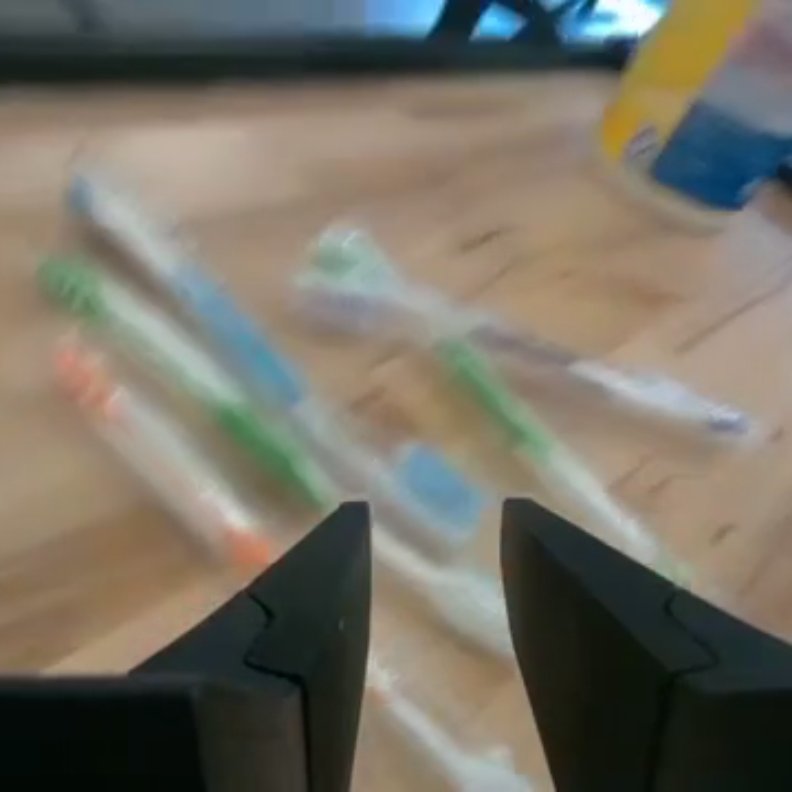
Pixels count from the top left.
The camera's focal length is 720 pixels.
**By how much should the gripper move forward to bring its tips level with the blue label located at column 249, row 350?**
roughly 0.124 m

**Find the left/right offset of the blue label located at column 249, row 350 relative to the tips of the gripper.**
left 0.052 m

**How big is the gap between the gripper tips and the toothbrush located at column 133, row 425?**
roughly 0.121 m

